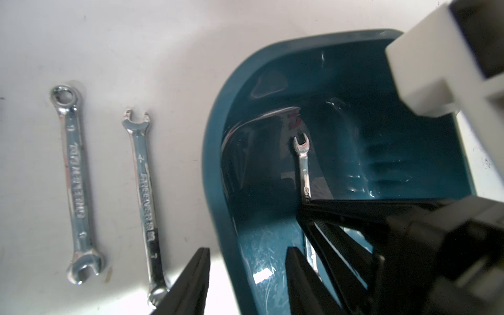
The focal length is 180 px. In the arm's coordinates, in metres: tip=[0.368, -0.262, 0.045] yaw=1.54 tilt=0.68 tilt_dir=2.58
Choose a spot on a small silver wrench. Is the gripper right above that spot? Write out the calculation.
Small silver wrench: at (302, 149)
Going straight down, the gripper lands at: (234, 237)
Gap right in the picture ≈ 0.051 m
Gap up in the picture ≈ 0.059 m
Picture right, in the arm's axes = (cos(yaw), sin(yaw)) = (cos(1.54), sin(1.54)) = (0.031, 1.000)
Picture up, in the arm's axes = (-sin(yaw), cos(yaw)) = (-1.000, 0.031)
Move = gap right * picture right + gap up * picture up = 0.051 * (0.031, 1.000) + 0.059 * (-1.000, 0.031) = (-0.057, 0.053) m
Target = tip + move = (0.368, -0.262) + (-0.057, 0.053) = (0.311, -0.209) m
Distance to move = sqrt((-0.057)^2 + 0.053^2) = 0.078 m
Lined up (within 0.02 m)? 0.078 >= 0.02, so no
